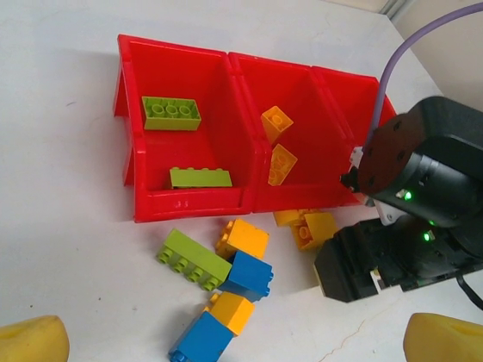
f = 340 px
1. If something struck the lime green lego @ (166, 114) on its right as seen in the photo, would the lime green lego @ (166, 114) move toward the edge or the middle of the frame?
the edge
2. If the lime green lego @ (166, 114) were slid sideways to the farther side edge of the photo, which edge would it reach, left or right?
right
